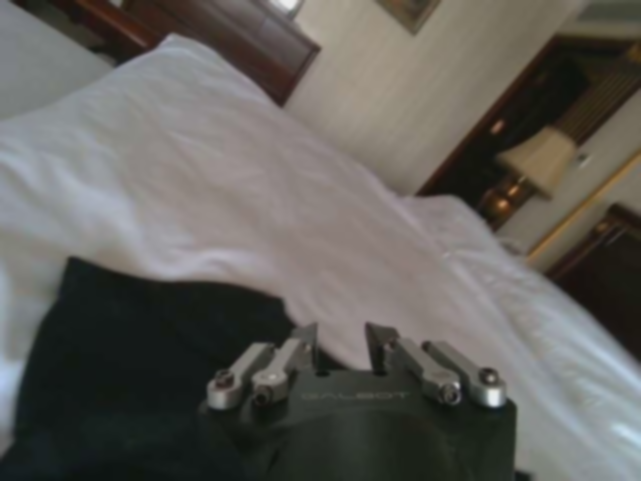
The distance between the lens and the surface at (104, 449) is 21.8 cm.
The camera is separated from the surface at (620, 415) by 81.0 cm.
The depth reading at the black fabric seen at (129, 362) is 27.3 cm.
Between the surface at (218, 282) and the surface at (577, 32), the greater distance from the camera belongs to the surface at (577, 32).
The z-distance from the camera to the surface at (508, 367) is 78.3 cm.
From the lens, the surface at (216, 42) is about 256.3 cm away.
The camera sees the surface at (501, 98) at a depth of 339.9 cm.
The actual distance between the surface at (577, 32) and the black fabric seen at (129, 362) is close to 383.7 cm.
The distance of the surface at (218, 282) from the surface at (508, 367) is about 65.1 cm.
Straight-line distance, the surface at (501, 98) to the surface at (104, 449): 385.0 cm.
